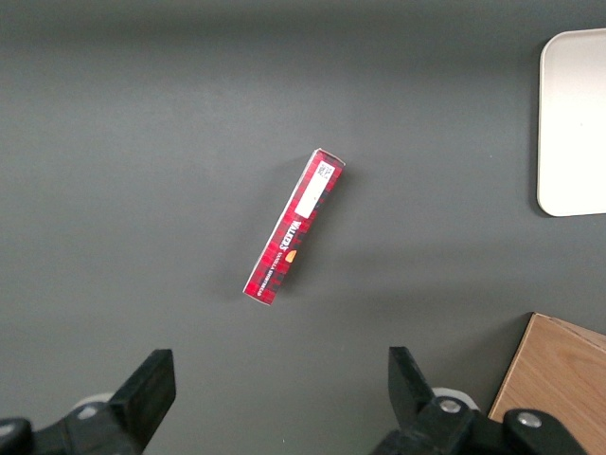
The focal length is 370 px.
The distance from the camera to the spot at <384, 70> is 53 cm.
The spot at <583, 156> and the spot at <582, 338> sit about 27 cm from each other.
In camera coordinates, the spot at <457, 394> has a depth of 58 cm.
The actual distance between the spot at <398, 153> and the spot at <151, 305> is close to 45 cm.
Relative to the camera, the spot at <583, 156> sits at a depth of 56 cm.
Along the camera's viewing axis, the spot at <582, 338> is 50 cm out.
